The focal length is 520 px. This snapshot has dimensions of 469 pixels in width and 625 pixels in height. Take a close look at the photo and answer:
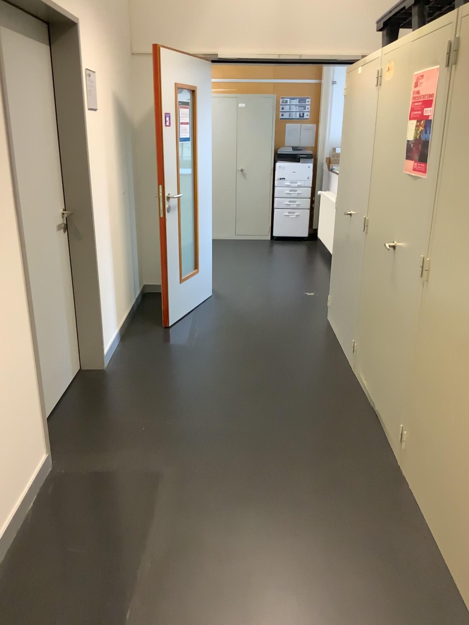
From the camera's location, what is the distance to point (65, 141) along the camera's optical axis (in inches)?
114

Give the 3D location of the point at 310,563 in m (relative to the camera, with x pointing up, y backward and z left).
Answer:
(-0.93, -1.87, -0.28)

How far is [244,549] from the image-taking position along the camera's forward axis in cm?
193

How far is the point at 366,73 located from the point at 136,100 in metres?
1.89

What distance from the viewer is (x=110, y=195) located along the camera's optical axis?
3.65 m

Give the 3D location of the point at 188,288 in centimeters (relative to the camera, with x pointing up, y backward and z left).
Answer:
(15, -439, 38)

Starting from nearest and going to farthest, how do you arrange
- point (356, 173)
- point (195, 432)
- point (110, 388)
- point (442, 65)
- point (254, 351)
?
point (442, 65), point (195, 432), point (110, 388), point (356, 173), point (254, 351)

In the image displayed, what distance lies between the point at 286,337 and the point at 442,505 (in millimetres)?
2046

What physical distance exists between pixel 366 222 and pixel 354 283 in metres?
0.45

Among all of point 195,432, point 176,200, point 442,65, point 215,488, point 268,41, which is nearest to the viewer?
point 442,65

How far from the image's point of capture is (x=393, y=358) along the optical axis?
2541mm

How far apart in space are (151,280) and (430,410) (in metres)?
2.99

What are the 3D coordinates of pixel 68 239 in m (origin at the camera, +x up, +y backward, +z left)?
(0.38, -3.00, 0.95)

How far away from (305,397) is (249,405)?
1.11 ft

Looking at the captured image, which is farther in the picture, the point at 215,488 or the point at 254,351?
the point at 254,351

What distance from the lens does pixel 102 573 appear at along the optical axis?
5.96ft

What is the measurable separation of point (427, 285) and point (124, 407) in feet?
5.69

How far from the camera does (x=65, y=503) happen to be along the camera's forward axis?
7.07 feet

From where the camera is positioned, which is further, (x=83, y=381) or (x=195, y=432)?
(x=83, y=381)

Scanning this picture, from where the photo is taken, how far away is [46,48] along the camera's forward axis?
8.81 ft

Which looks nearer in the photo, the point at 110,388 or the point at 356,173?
the point at 110,388

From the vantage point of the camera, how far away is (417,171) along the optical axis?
2213mm

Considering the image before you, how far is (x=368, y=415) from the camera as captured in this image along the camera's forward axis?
9.29 ft
